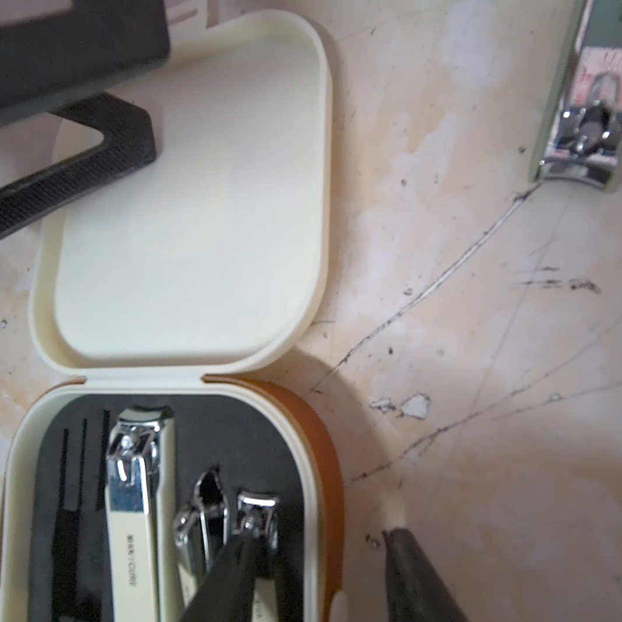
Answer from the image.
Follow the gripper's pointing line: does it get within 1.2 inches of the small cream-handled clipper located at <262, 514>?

Yes.

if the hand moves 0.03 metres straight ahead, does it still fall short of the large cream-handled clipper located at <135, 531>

No.

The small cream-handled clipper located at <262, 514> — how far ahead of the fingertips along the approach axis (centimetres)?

1.1 centimetres.

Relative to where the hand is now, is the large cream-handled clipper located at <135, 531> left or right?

Left.

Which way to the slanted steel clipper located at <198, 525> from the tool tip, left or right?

Left.

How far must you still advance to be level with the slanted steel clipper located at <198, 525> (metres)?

0.011 metres.

